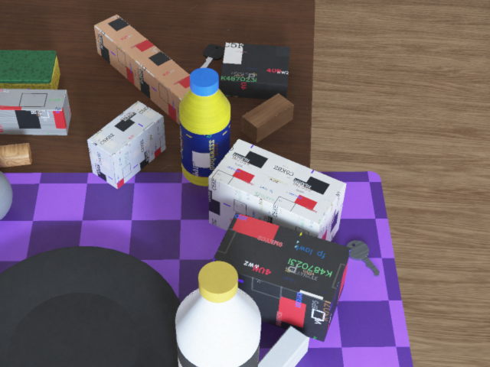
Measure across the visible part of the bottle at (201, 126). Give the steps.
Actual size ≈ 5.4 cm
Edge pixels: (180, 126), (230, 126)
Size in pixels = 230 - 180 = 50 px
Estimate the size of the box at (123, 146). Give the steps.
Actual size ≈ 10.2 cm
Edge pixels: (93, 172), (161, 115)
Size in pixels = √((161 - 93)² + (172 - 115)²) = 89 px
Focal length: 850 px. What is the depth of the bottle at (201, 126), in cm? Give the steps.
Distance = focal length · actual size / size in pixels = 850 · 5.4 / 50 = 91.8 cm
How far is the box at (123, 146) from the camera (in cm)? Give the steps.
Distance = focal length · actual size / size in pixels = 850 · 10.2 / 89 = 97.4 cm
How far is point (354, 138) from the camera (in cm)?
216.5
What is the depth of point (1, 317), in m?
0.84
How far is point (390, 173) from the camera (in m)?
2.09
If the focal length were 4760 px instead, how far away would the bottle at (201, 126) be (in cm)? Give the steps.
Distance = focal length · actual size / size in pixels = 4760 · 5.4 / 50 = 514.1 cm
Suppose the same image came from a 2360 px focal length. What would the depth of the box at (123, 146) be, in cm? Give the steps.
Distance = focal length · actual size / size in pixels = 2360 · 10.2 / 89 = 270.5 cm
